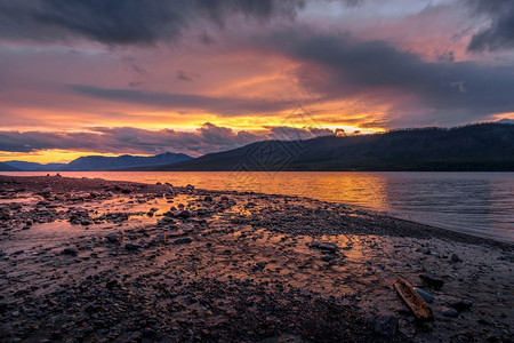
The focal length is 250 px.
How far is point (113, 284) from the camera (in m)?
6.062
